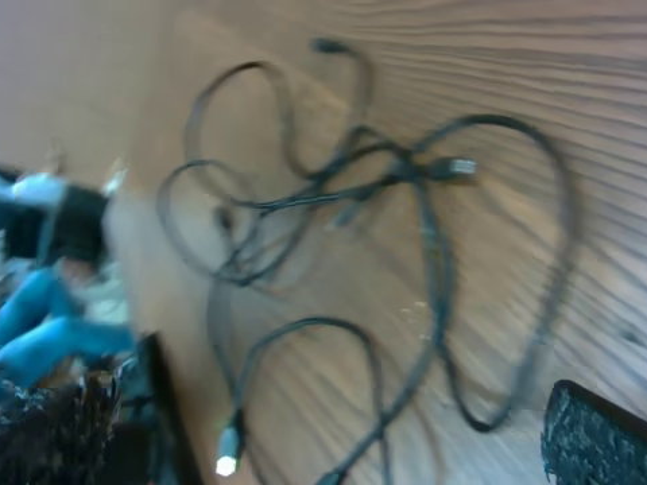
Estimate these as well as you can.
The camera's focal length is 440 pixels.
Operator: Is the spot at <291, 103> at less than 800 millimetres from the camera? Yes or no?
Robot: Yes.
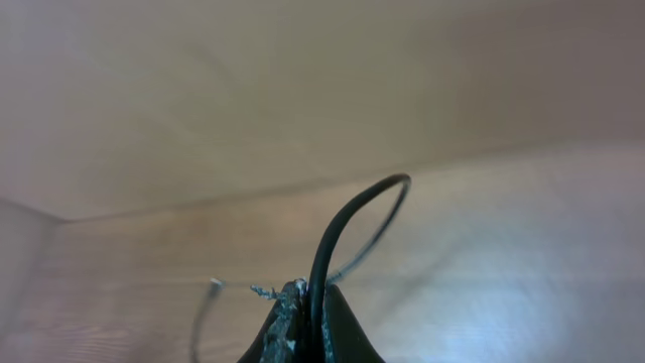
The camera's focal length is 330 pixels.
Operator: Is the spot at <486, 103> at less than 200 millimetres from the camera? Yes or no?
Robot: No.
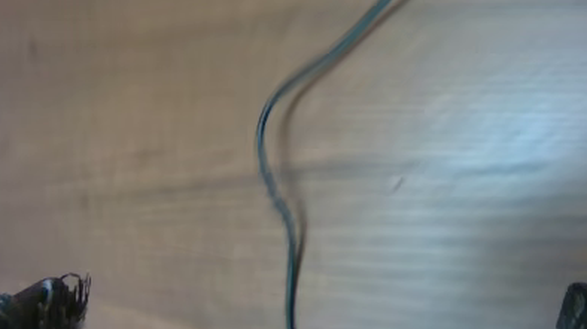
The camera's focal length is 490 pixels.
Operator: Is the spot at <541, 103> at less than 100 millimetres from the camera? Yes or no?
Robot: No.
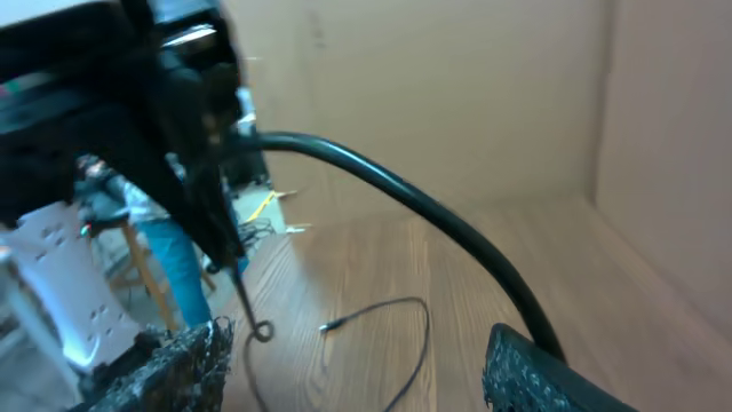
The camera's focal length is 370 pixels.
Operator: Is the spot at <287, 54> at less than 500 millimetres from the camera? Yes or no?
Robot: No.
